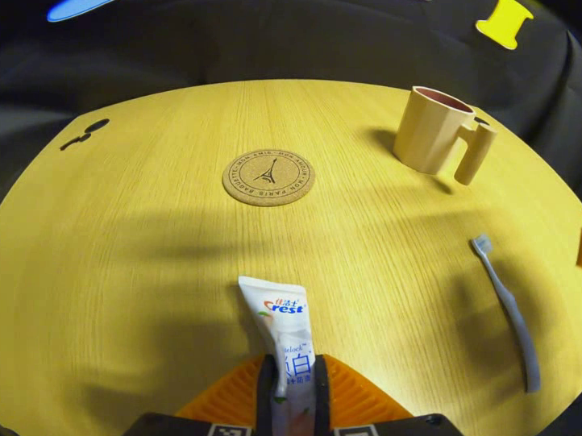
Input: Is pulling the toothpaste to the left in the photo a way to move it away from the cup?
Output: Yes
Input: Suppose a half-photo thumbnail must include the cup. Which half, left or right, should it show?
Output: Right
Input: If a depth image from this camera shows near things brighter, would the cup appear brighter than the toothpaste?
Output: No
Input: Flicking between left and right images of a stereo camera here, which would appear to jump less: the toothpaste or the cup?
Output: The cup
